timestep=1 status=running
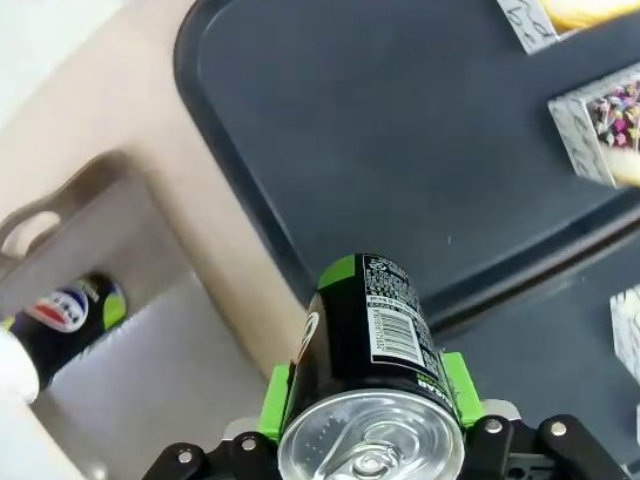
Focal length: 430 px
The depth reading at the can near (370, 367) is 4.4 inches.
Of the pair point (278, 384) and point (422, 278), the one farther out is point (422, 278).
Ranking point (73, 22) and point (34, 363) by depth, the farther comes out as point (73, 22).
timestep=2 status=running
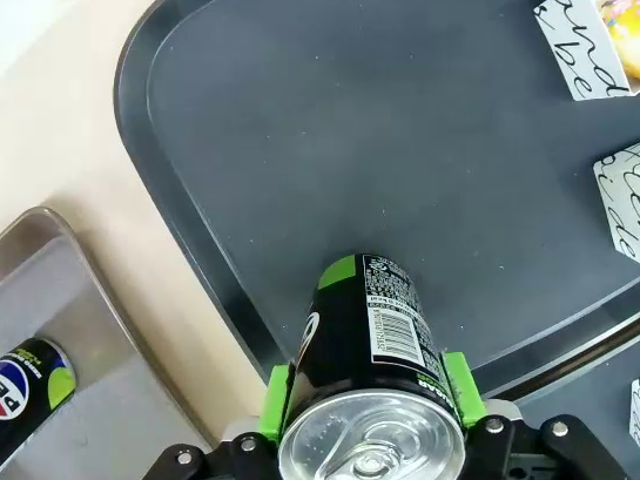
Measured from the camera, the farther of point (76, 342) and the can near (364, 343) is point (76, 342).
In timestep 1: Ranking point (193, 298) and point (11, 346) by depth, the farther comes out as point (193, 298).
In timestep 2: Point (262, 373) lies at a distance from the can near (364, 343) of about 4.9 inches.
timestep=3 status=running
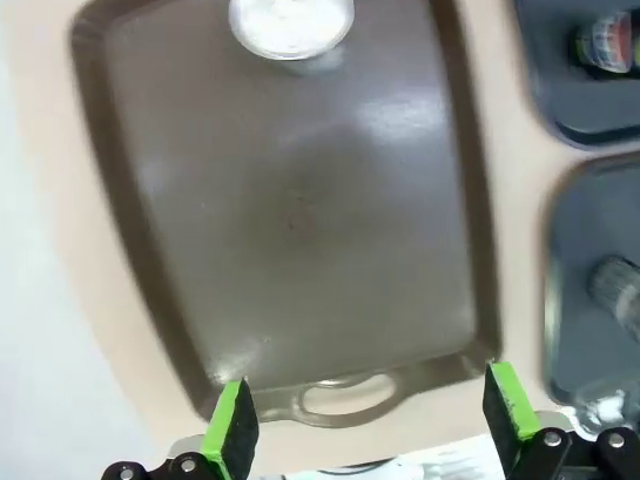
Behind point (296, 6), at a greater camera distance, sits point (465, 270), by 6.5 inches.
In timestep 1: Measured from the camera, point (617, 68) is 8.9 inches away.
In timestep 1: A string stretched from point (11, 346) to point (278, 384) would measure 7.4 inches.
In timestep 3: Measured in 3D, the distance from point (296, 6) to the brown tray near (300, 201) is 6.7 inches.
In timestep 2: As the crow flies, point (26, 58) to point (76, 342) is 7.3 inches.
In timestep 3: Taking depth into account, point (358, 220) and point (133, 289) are 8.2 inches apart.
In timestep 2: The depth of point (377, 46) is 7.3 inches.
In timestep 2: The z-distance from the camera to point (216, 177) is 8.2 inches.
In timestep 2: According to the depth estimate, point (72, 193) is 8.7 inches from the camera.
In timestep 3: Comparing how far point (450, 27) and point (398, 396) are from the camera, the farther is point (398, 396).
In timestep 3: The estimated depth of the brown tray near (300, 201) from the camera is 12.8 inches.
